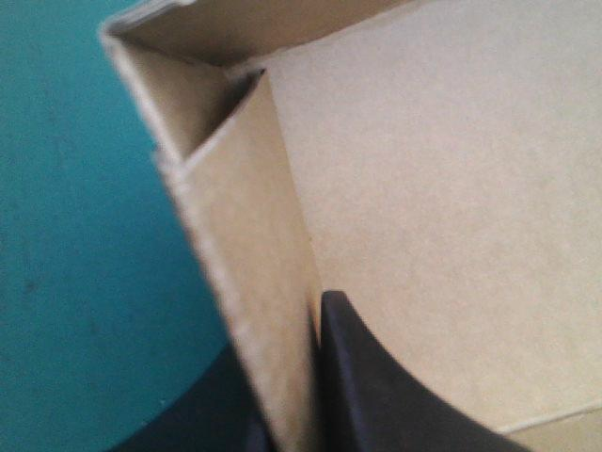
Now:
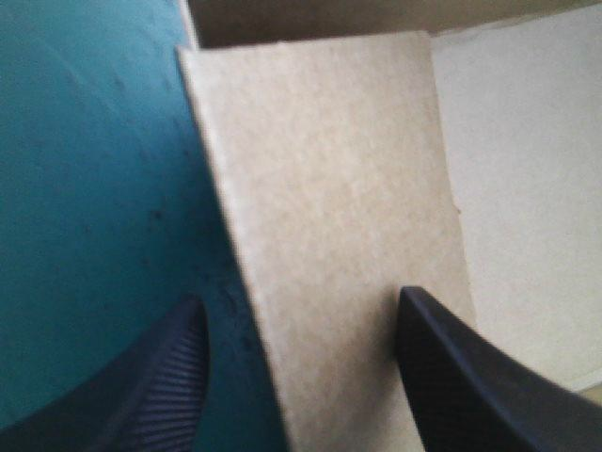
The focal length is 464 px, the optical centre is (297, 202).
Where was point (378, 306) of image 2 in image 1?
moved
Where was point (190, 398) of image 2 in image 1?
on the gripper
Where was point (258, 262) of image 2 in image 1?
moved
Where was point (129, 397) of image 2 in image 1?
on the gripper
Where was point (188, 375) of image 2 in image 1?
on the gripper
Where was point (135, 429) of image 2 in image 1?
on the gripper
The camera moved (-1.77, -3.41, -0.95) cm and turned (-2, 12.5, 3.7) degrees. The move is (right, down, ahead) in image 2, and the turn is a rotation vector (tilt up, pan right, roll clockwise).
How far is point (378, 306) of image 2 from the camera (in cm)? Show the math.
Match in image 1: it moved, so can't triangulate
Depth by eye ≈ 11.9 cm
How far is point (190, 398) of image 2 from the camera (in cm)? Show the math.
Match in image 1: it moves with the camera, so can't triangulate
Depth by eye ≈ 10.2 cm
